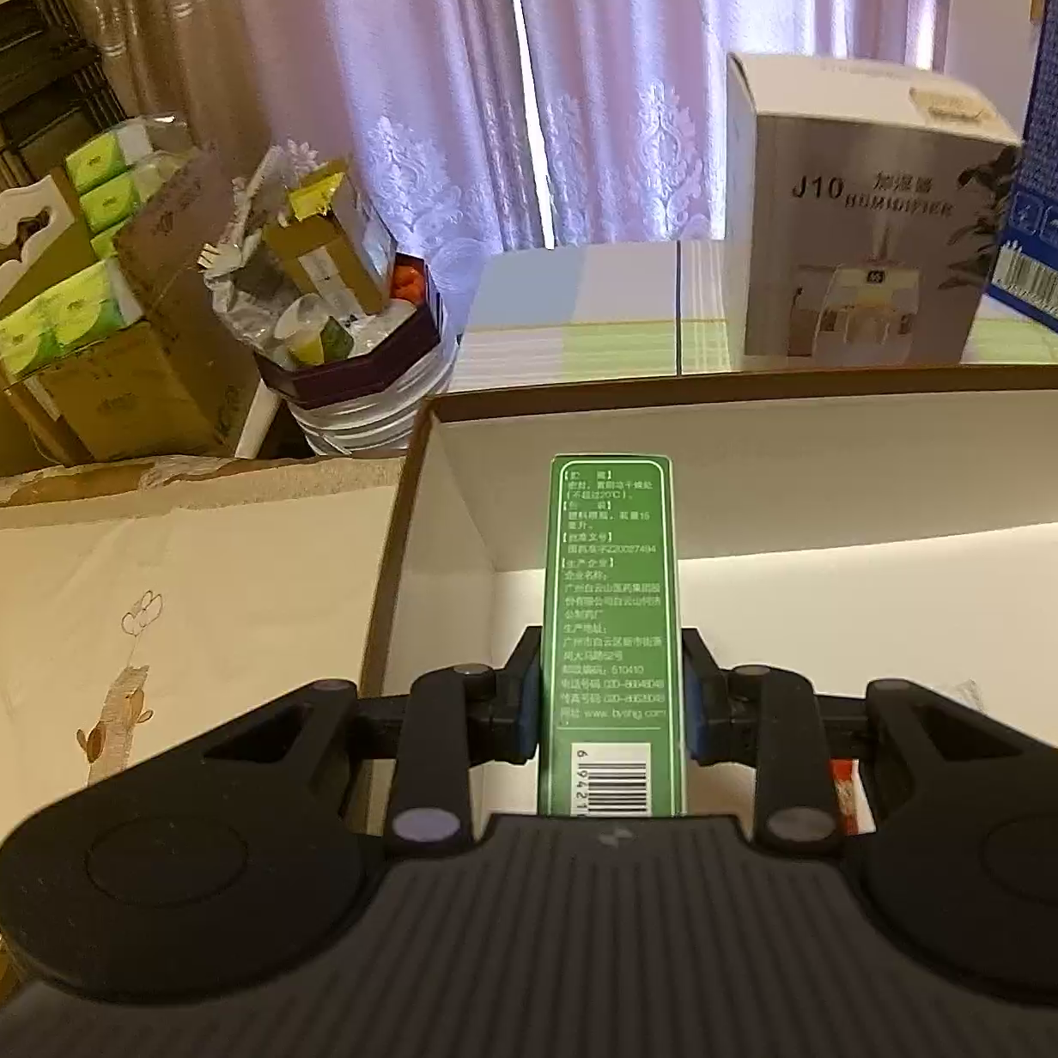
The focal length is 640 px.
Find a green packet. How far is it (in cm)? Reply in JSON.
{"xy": [611, 637], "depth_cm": 12.9}
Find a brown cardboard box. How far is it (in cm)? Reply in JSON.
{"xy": [338, 253], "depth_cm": 76.4}
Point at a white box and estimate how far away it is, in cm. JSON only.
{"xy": [868, 176], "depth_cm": 25.2}
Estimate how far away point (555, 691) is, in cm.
12.2
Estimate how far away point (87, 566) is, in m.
0.688
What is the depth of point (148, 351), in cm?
67.8
